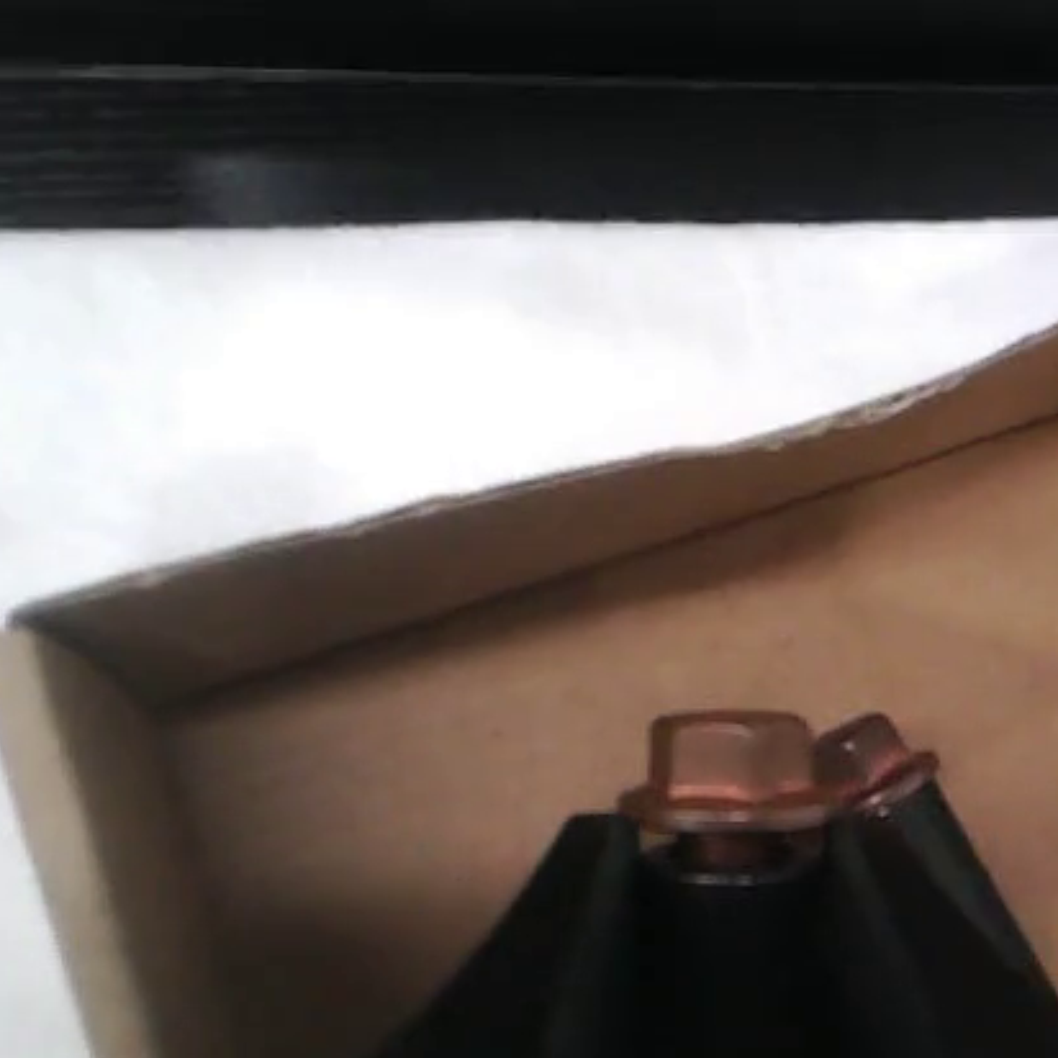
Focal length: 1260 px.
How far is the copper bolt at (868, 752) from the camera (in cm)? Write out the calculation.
Real size ≈ 1.2 cm
Opposite edges: (850, 722), (897, 799)
Size in pixels = √((897 - 850)² + (799 - 722)²) = 90 px
Depth = focal length × real size / size in pixels = 1260 × 1.2 / 90 = 16.8 cm
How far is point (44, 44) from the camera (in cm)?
18.1
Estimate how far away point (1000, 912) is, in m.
0.164
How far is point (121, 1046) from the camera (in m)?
0.107
